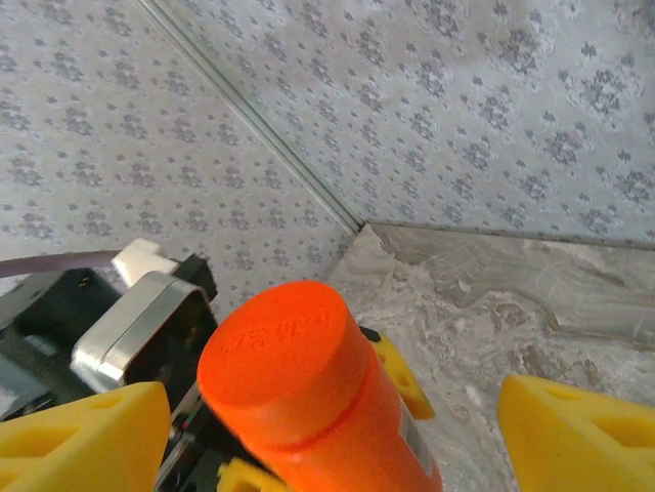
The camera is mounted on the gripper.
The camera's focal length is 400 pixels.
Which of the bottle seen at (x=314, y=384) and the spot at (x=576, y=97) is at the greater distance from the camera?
the spot at (x=576, y=97)
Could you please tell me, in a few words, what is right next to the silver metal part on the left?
An orange bottle
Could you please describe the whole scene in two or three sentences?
An orange bottle with an orange cap stands out in the foreground, with yellow gripper parts around it and at the lower corners of the view. To the left is some black and silver robotic hardware with a cable. Behind them are a grey marbled surface and pale walls with a floral pattern.
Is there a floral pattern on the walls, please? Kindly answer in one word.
Yes
